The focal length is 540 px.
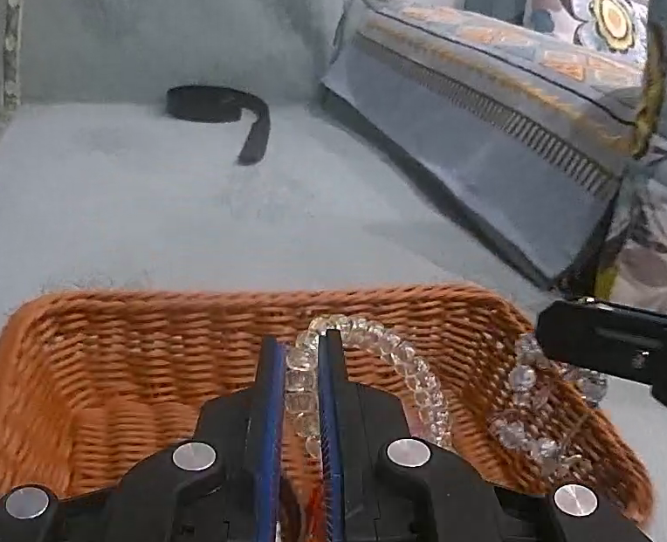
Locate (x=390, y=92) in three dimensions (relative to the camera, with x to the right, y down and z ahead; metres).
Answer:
(0.098, -0.294, 0.858)

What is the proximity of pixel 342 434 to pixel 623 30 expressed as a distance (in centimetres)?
142.6

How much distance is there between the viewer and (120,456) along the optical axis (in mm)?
243

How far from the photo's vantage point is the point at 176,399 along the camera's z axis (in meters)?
0.288

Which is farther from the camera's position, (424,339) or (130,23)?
(130,23)

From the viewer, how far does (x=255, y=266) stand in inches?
17.94

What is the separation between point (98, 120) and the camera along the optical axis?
796mm

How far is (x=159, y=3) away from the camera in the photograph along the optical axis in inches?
35.00

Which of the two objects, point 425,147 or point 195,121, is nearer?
point 425,147

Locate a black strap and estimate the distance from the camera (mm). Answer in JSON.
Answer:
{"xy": [220, 109], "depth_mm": 892}

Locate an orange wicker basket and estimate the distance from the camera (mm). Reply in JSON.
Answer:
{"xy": [93, 367], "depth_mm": 275}

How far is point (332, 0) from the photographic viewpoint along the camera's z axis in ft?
3.326

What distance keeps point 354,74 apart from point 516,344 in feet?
2.593

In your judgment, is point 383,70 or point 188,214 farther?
point 383,70

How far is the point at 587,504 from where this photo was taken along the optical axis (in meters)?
0.069

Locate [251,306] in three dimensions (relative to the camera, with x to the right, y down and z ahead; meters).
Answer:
(-0.044, 0.020, 0.292)

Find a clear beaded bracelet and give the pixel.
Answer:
[413, 375]

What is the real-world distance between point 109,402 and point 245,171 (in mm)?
426

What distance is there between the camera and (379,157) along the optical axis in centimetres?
83.1

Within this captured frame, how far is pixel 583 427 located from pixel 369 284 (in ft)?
0.806
